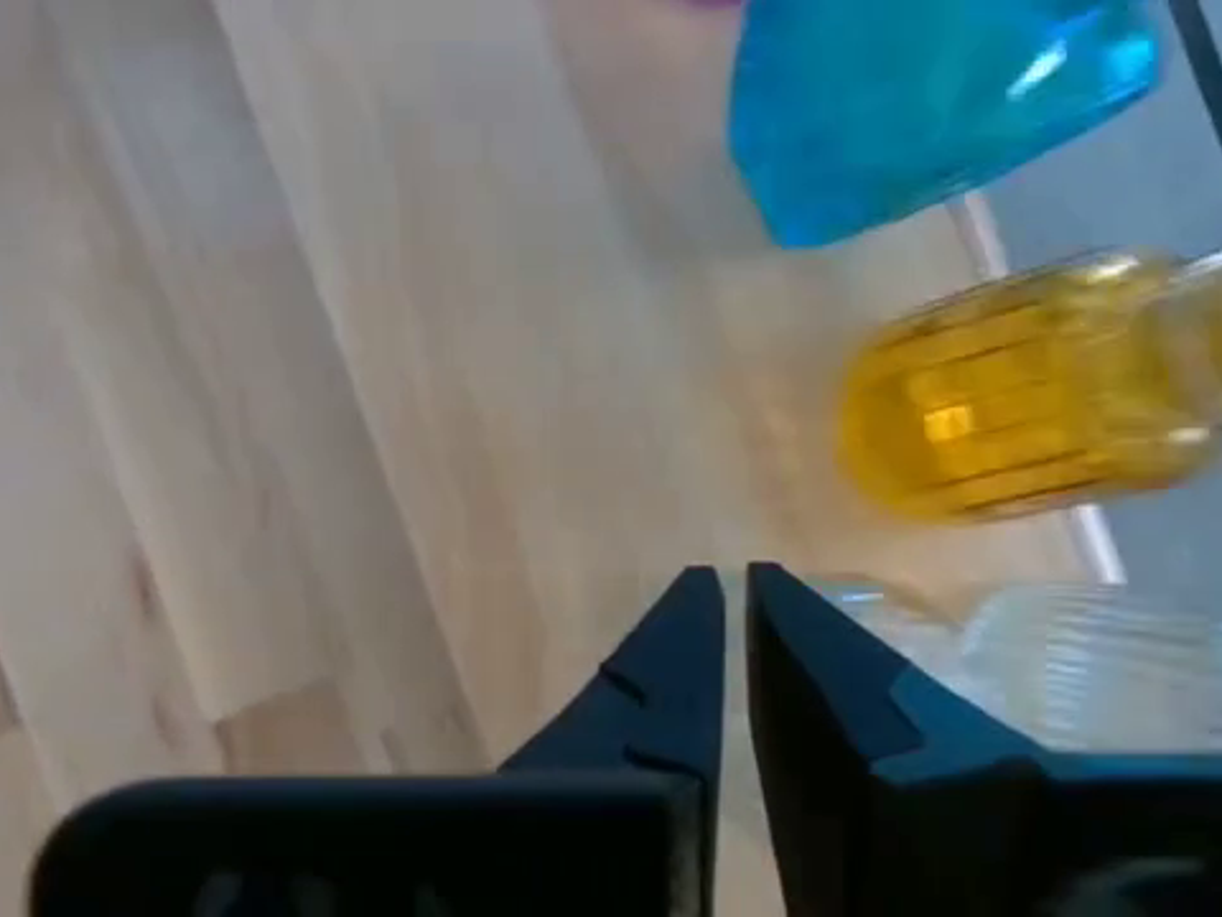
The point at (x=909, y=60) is 9.3 centimeters above the work surface.
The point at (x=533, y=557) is 0.0 centimeters above the work surface.
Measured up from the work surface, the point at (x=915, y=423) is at 3.7 centimeters.
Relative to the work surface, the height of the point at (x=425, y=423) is 0.0 centimeters.
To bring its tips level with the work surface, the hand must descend 12.6 centimeters.
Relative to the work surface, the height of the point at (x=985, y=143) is 8.3 centimeters.
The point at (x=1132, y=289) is 9.4 centimeters above the work surface.
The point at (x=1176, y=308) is 10.4 centimeters above the work surface.
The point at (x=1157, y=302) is 10.0 centimeters above the work surface.
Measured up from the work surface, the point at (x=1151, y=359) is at 9.9 centimeters.
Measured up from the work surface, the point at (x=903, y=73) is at 9.0 centimeters.
